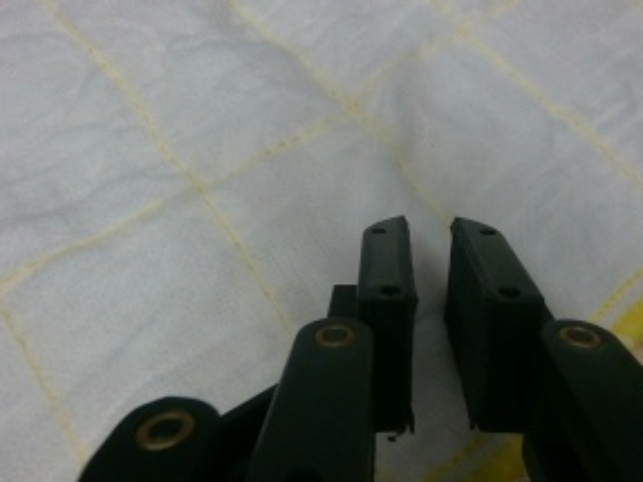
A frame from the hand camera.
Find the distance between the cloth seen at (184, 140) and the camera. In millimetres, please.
134
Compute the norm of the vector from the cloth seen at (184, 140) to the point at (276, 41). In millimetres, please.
41
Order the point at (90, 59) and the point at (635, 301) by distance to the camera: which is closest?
point at (635, 301)
